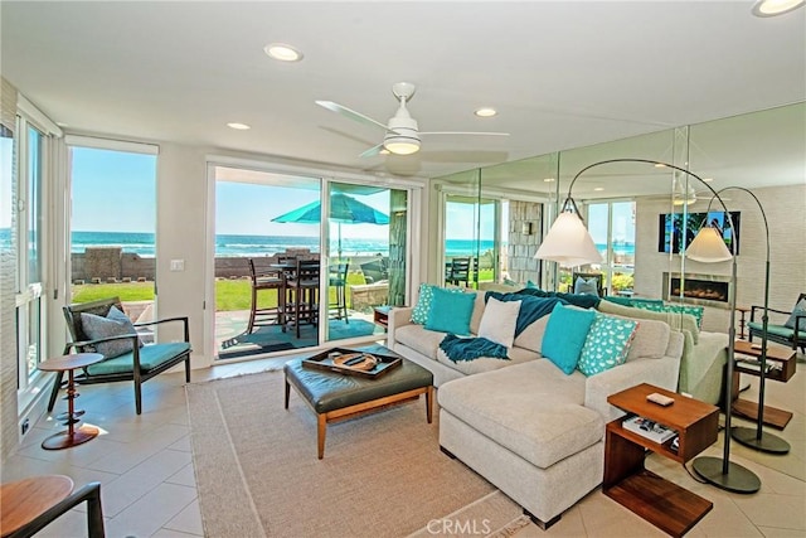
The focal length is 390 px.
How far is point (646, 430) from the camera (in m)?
2.162
